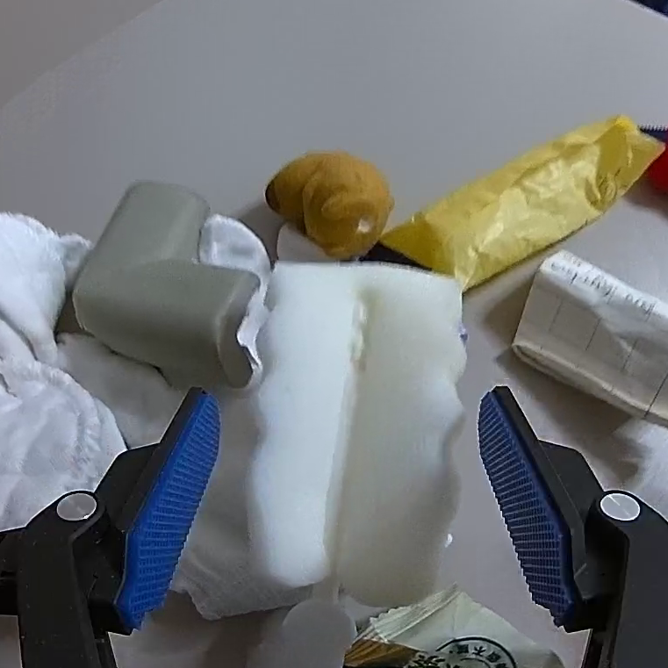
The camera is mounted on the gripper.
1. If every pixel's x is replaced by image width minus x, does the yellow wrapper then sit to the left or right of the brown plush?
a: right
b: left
b
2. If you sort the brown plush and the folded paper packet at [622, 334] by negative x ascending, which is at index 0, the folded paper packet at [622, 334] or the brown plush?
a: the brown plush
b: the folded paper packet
b
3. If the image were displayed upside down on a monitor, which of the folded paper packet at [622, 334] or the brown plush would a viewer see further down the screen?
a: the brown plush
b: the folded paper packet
a
